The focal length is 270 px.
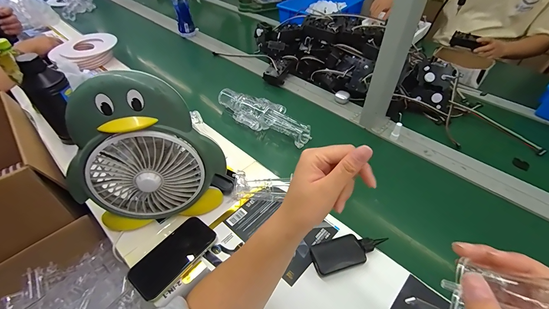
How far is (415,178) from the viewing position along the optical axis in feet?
2.449

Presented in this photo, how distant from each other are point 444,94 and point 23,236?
1157 mm

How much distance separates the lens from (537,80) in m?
1.111

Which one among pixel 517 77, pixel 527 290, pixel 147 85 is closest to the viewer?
pixel 527 290

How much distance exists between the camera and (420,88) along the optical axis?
0.794 metres

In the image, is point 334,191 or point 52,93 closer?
point 334,191

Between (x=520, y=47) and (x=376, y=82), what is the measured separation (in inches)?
36.38

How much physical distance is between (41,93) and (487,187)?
1.036 meters

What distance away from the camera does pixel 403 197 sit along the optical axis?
0.765 metres

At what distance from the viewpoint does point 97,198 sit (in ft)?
1.533

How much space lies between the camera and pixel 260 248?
297 millimetres

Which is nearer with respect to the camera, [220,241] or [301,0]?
[220,241]

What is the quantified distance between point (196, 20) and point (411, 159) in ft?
5.943

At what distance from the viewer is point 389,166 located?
79.6 centimetres

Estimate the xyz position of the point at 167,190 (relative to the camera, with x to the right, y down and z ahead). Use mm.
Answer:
(-193, 65, 489)

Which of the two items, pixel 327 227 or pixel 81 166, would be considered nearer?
pixel 81 166

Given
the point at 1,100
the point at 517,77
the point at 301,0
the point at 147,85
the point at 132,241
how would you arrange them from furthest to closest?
the point at 301,0, the point at 517,77, the point at 1,100, the point at 132,241, the point at 147,85

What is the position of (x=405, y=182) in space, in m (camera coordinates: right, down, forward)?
(0.373, 0.080, 0.765)

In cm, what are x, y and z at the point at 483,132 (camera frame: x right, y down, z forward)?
(60.0, -6.4, 77.3)

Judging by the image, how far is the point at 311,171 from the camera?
0.266m

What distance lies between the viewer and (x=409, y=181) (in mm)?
758

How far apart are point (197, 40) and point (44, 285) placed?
100.9cm

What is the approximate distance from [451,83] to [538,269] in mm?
814
